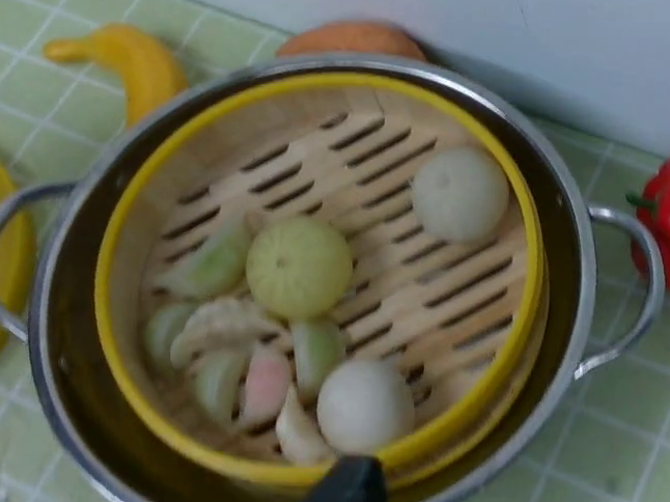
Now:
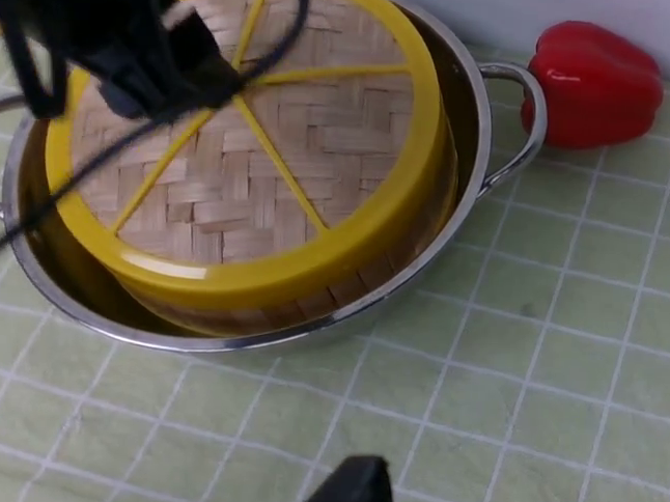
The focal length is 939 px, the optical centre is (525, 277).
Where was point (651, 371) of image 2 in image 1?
out of view
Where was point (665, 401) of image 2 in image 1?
out of view
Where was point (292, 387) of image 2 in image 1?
out of view
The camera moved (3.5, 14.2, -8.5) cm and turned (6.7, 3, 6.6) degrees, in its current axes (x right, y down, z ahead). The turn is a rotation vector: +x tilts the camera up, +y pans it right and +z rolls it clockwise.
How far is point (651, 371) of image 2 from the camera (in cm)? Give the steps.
Same point in image 1: out of view, so can't triangulate
Depth ≈ 53.7 cm
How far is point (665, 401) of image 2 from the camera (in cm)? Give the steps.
Same point in image 1: out of view, so can't triangulate
Depth ≈ 52.6 cm
